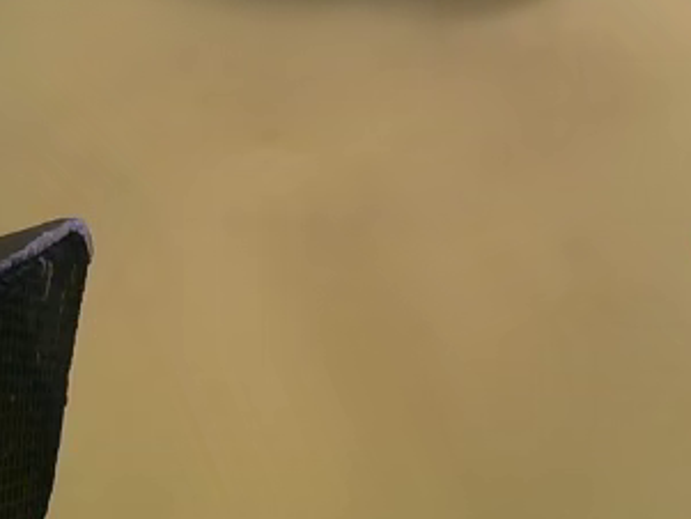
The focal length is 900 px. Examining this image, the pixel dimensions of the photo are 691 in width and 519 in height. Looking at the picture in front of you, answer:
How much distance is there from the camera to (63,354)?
0.312 feet

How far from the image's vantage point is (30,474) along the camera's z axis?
8.4 cm

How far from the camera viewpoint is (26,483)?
0.083 meters

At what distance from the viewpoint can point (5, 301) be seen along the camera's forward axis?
0.077 metres

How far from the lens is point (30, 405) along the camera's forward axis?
0.084m
